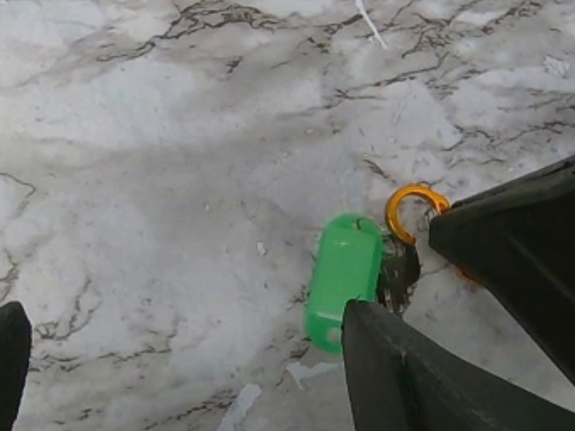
Does the orange carabiner fall inside the left half of the frame?
A. yes
B. no

B. no

From the camera's view, which way should the gripper move to get away from the orange carabiner: left or right?
A. right
B. left

B. left

